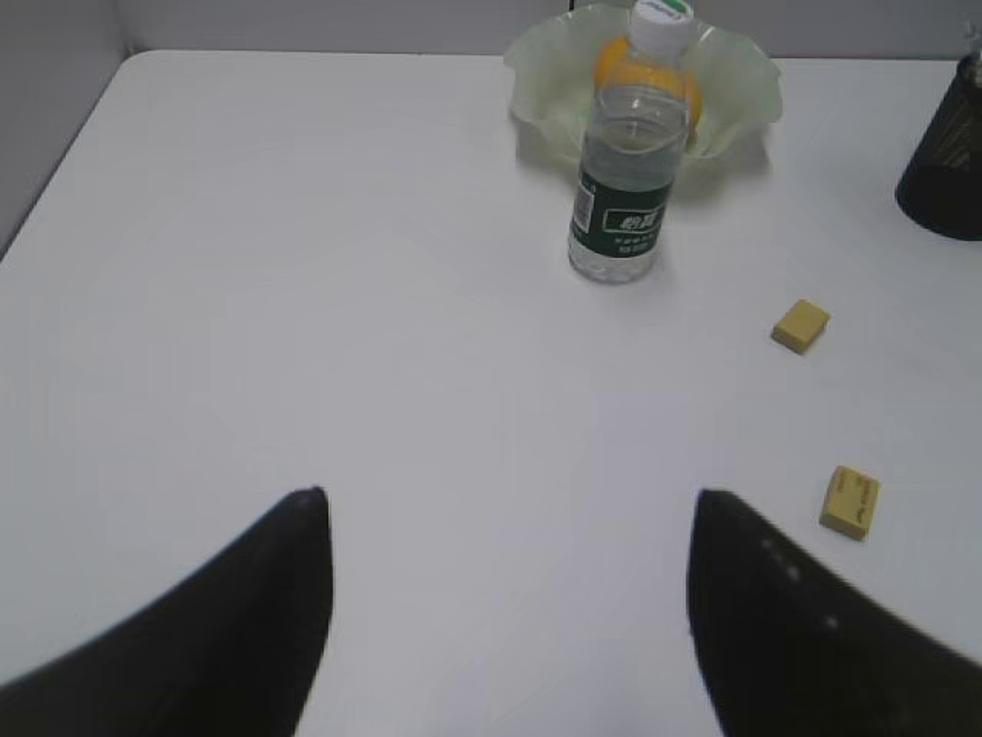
Based on the photo, the length of the small yellow eraser seen at [850, 498] is estimated at 33mm.
